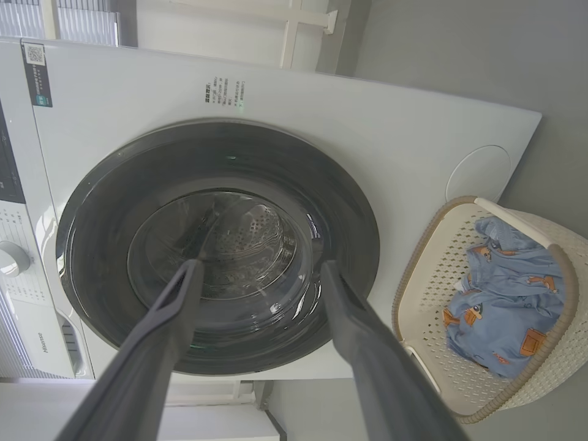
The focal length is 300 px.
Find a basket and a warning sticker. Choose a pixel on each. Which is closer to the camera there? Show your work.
Basket: pixel (476, 392), depth ≈ 42.2 cm
Warning sticker: pixel (225, 90), depth ≈ 35.3 cm
Depths: 35.3 < 42.2
Answer: warning sticker
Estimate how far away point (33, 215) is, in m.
0.41
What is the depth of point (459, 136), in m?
0.41
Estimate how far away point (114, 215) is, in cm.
38.8
